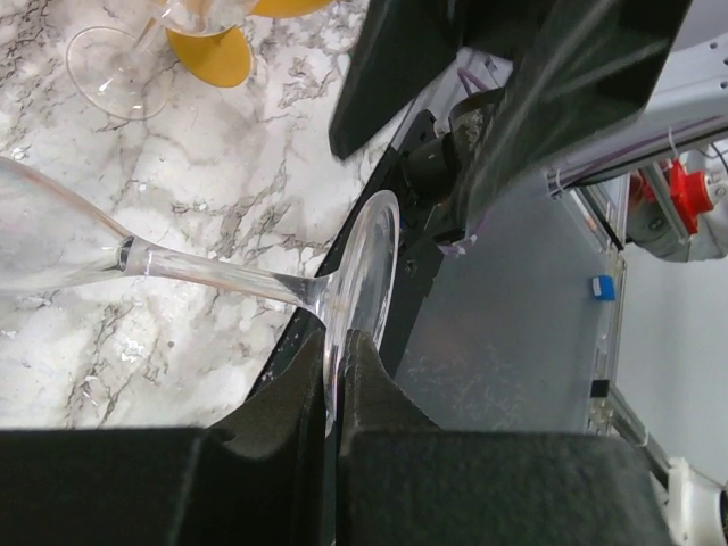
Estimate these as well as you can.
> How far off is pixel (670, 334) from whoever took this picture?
About 2.186 m.
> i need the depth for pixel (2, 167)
About 0.157 m.
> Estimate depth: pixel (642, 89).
About 0.154 m.
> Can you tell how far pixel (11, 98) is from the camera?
About 0.300 m.
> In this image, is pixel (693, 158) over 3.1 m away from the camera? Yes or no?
No.
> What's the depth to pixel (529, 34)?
About 0.171 m.
